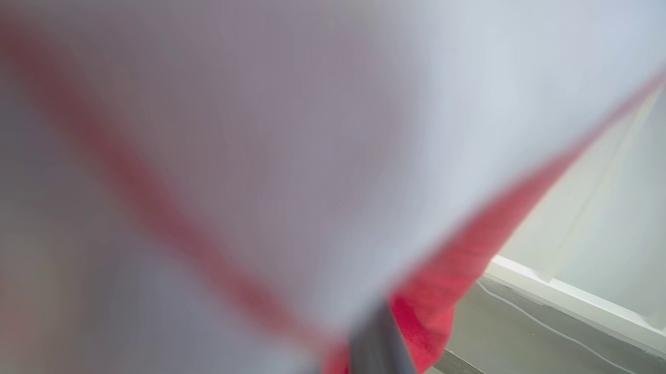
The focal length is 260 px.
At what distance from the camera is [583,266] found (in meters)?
0.533

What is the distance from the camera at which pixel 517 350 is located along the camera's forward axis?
627 millimetres

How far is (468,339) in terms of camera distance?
65.1 cm

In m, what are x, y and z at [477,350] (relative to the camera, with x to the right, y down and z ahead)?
(0.364, 0.359, 0.623)

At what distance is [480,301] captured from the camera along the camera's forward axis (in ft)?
2.584

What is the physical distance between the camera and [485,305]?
0.769 metres

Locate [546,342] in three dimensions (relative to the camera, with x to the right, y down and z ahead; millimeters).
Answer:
(576, 364, 656)

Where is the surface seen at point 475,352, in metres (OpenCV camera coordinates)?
(0.354, 0.360, 0.617)

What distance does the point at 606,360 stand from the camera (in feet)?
1.989

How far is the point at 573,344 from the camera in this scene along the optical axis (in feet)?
2.143

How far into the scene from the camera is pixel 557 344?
653mm

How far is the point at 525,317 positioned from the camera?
733 millimetres
